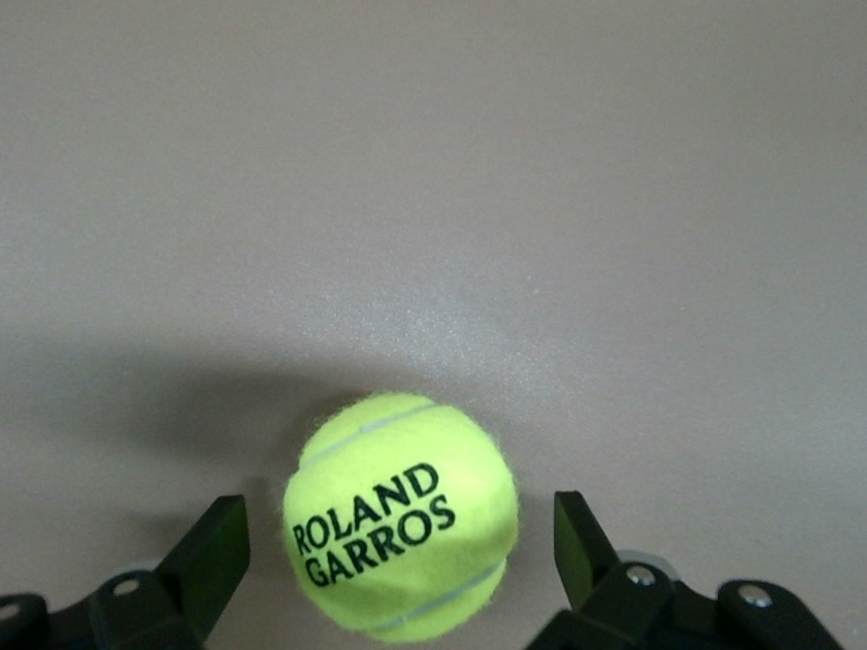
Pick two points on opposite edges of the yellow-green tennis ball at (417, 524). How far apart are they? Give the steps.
Actual size ≈ 6.1 cm
Opposite edges: (291, 478), (505, 556)
Size in pixels = √((505 − 291)² + (556 − 478)²) = 228 px
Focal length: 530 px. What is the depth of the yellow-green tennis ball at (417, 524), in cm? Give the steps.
Distance from the camera = focal length × actual size ÷ size in pixels = 530 × 6.1 ÷ 228 = 14.2 cm
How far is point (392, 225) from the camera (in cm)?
19.2
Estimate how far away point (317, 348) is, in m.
0.184
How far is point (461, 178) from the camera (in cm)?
19.8
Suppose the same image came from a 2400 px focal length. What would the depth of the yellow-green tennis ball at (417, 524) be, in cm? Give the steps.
Distance from the camera = focal length × actual size ÷ size in pixels = 2400 × 6.1 ÷ 228 = 64.2 cm
